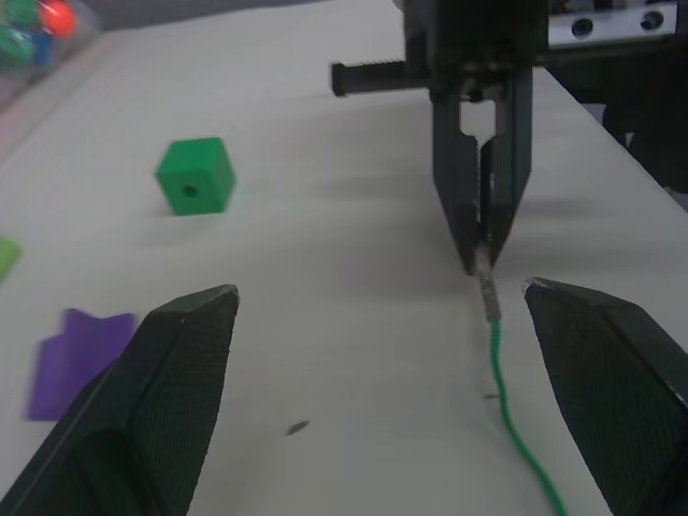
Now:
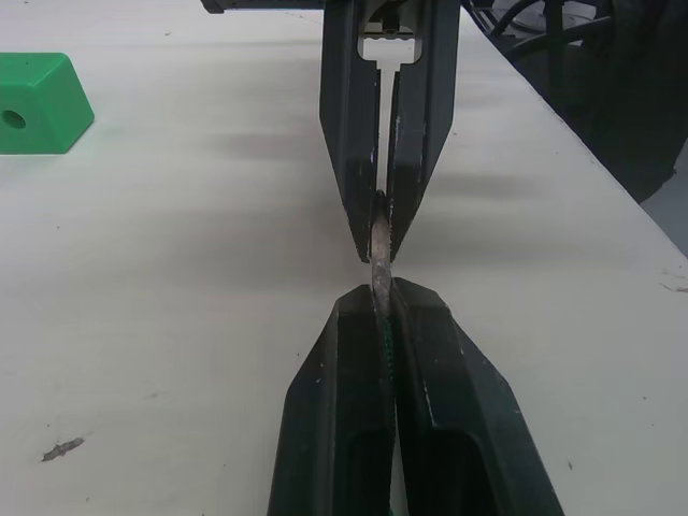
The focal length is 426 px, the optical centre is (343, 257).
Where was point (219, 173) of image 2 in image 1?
[344, 217]
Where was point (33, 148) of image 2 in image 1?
[202, 210]
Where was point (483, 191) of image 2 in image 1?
[555, 213]
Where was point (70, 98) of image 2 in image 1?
[224, 169]
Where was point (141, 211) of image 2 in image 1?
[295, 252]
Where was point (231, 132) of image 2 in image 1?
[343, 181]
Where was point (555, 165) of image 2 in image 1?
[615, 183]
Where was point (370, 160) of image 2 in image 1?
[473, 204]
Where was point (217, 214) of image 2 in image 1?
[352, 250]
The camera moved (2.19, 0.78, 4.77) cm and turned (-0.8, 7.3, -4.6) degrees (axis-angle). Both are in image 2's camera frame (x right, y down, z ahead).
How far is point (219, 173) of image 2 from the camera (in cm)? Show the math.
Same point in image 1: (344, 217)
Lens distortion: small
With the camera's turn undone = (344, 217) rotated by (0.8, -7.3, 4.6) degrees = (293, 209)
Shift in x = 293 - 219 = 74 px
Pixels from centre = 293 - 343 = -50 px
Depth = (focal length × move right - pixels from centre × move ahead) / shift = (426 × 2.19 - (-50) × 4.77) / 74 = (932.94 - (-238.5)) / 74 = 1171.44 / 74 = 15.8 cm
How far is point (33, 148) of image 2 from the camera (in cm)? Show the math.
Same point in image 1: (202, 210)
Lens distortion: small
With the camera's turn undone = (202, 210) rotated by (0.8, -7.3, 4.6) degrees = (143, 187)
Shift in x = 143 - 33 = 110 px
Pixels from centre = 143 - 343 = -200 px
Depth = (focal length × move right - pixels from centre × move ahead) / shift = (426 × 2.19 - (-200) × 4.77) / 110 = (932.94 - (-954)) / 110 = 1886.94 / 110 = 17.2 cm
